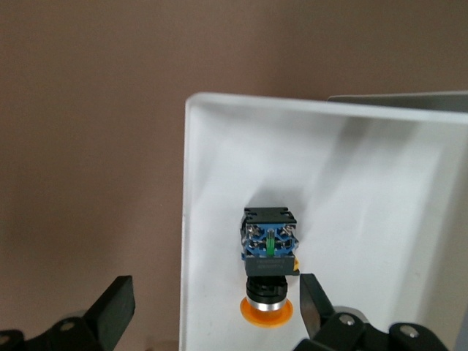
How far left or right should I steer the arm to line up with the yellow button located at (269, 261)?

Right: 0.034 meters.

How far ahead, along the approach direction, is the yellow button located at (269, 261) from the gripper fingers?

0.026 meters.

